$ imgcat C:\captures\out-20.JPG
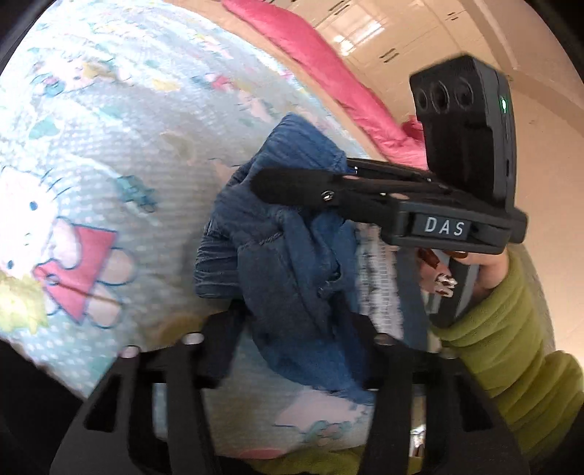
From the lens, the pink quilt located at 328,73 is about 71 cm away.
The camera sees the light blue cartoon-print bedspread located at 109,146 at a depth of 10 cm.
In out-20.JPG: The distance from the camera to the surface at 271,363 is 11 cm.
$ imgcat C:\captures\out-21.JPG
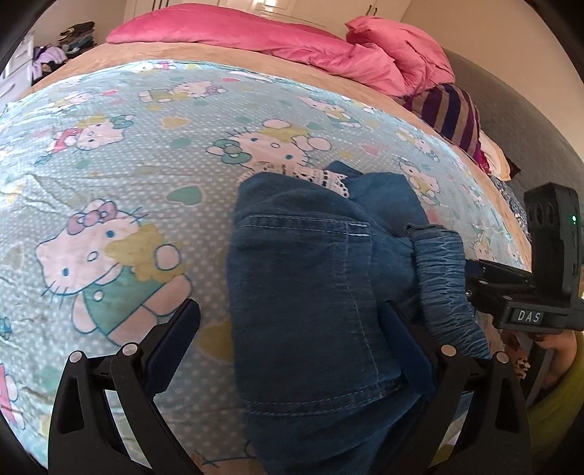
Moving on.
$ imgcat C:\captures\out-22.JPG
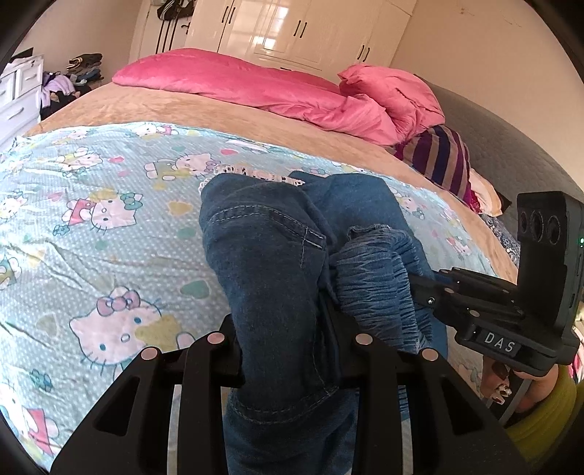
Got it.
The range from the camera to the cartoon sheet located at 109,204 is 22 cm.
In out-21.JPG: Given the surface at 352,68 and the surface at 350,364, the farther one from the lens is the surface at 352,68.
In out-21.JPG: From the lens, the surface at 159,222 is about 13 cm away.
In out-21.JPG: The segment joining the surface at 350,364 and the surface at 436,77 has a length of 122 cm.
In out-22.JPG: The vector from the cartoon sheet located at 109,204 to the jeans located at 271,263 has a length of 26 cm.
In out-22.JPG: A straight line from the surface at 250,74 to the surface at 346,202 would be 87 cm long.
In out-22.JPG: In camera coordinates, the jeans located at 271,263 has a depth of 10 cm.
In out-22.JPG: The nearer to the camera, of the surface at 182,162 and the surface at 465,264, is the surface at 182,162.
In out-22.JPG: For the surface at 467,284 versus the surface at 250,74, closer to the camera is the surface at 467,284.
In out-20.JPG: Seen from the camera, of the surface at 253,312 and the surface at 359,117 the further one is the surface at 359,117.
